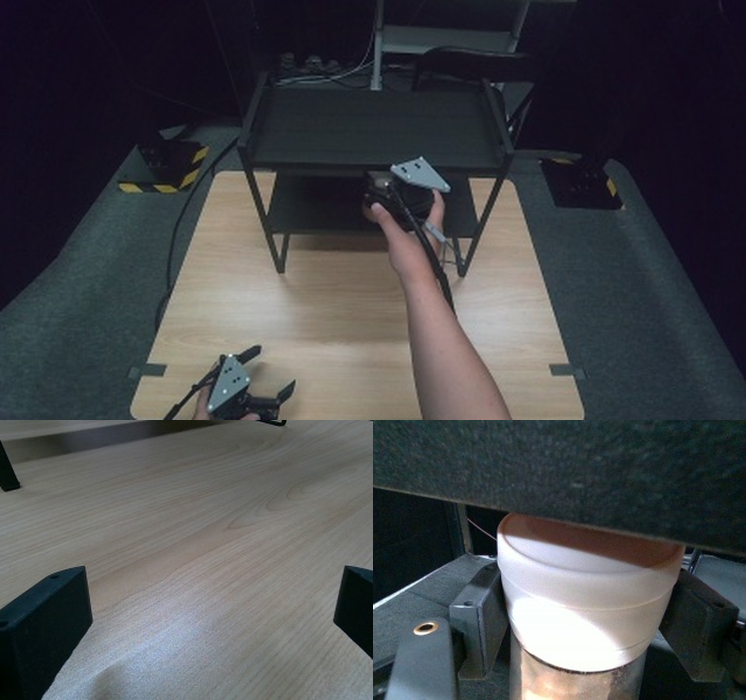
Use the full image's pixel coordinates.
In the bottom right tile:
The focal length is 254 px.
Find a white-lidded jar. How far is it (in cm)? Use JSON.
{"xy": [586, 595], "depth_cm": 6.5}
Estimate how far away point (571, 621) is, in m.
0.070
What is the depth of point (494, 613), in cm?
8.5
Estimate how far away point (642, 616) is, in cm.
7.3
